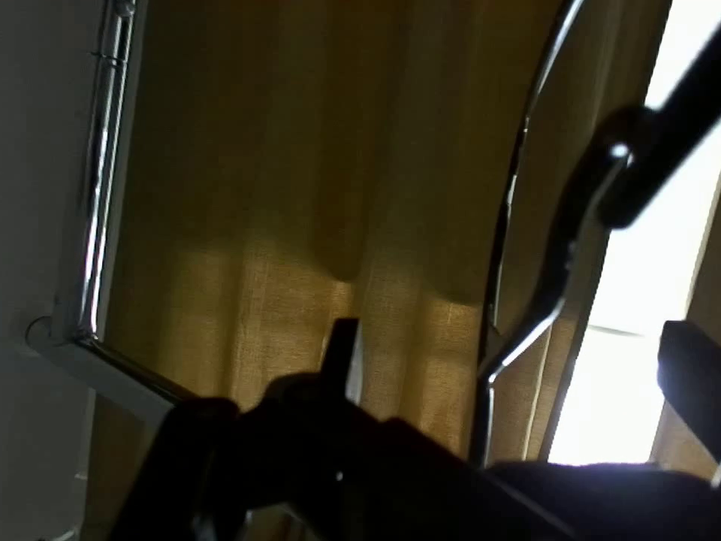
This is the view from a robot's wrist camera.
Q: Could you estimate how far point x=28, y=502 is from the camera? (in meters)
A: Point x=28, y=502 sits about 1.144 m away.
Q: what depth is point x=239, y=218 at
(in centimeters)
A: It's roughly 103.5 cm from the lens.
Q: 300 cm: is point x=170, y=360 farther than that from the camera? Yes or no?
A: No.
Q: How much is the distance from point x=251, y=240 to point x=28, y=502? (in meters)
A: Close to 0.700 m.
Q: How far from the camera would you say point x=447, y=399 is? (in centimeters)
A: The camera is 97.0 cm from point x=447, y=399.
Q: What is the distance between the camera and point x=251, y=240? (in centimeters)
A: I'd estimate 101.6 cm.
